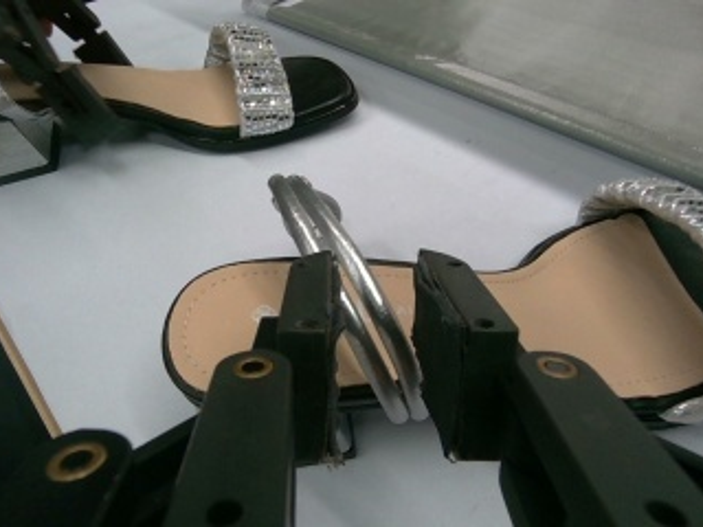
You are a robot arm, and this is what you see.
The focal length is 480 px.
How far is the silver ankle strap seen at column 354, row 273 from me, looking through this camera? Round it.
around 10 cm

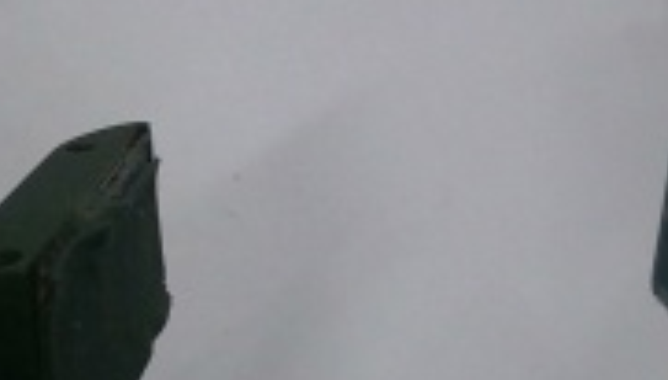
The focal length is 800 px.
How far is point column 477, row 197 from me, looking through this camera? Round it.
around 20 cm

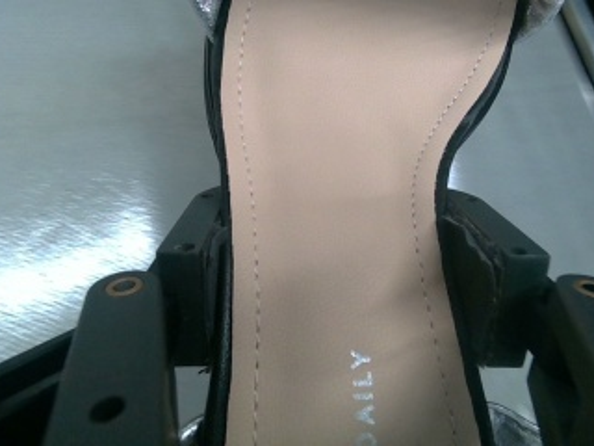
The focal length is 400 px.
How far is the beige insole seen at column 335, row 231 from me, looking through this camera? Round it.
around 10 cm

